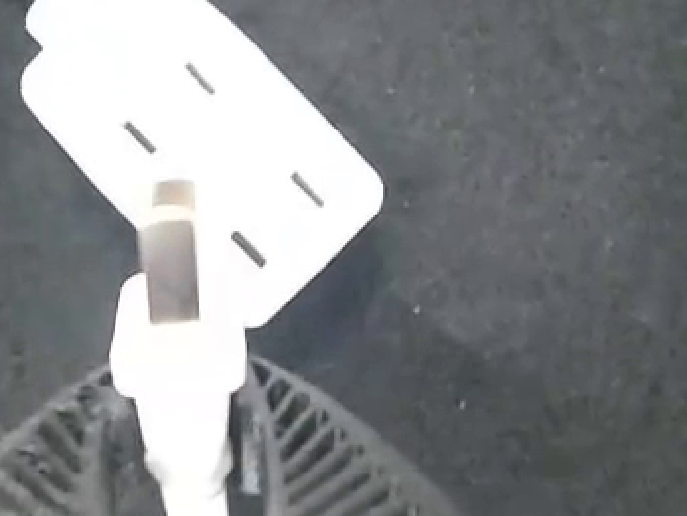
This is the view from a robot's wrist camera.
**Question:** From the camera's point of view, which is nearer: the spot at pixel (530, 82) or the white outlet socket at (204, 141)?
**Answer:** the white outlet socket at (204, 141)

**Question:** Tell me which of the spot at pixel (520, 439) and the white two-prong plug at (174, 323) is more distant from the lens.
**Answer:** the spot at pixel (520, 439)

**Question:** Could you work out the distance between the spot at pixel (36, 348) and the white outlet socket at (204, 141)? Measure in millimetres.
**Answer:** 46mm

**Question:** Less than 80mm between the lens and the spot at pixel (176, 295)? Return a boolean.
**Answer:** false

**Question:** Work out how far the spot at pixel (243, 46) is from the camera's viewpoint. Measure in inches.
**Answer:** 4.8in

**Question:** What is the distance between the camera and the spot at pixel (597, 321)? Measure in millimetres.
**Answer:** 151mm

